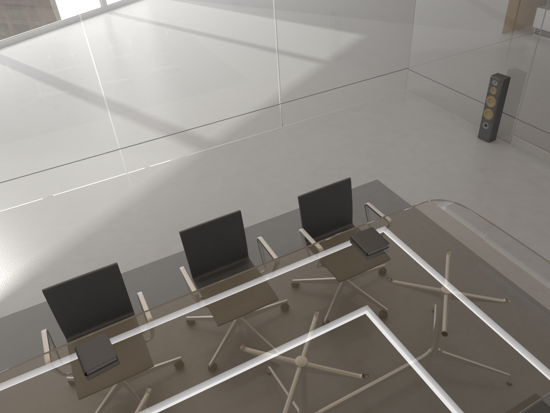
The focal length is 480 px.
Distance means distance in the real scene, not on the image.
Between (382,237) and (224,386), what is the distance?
1.29 m

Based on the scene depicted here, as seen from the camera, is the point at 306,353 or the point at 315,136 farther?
the point at 315,136

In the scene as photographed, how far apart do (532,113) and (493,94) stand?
0.41m

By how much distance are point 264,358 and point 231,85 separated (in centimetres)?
352

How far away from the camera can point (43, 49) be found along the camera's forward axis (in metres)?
4.13

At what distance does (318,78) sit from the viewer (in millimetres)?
5594

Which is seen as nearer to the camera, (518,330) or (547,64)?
(518,330)

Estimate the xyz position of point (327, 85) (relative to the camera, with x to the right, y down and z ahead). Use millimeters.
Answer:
(634, -1446, 5712)

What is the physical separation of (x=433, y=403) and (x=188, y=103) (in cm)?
387

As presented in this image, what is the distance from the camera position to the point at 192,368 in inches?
89.4

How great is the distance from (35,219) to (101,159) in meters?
0.86

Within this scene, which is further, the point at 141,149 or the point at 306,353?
the point at 141,149

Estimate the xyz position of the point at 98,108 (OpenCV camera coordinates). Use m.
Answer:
(-1.71, -0.94, 4.61)

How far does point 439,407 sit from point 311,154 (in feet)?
11.3

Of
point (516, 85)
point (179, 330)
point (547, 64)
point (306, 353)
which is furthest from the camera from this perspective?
point (516, 85)

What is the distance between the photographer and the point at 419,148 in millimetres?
5116

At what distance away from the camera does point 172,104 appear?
194 inches

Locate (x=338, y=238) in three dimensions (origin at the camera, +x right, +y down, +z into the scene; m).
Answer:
(0.39, 0.20, 2.95)

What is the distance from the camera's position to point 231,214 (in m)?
3.09

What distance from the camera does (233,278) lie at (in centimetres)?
273

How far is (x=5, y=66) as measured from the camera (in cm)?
406

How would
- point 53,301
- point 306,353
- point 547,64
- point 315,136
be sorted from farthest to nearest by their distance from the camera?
point 315,136 → point 547,64 → point 53,301 → point 306,353

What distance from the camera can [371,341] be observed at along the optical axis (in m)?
2.32
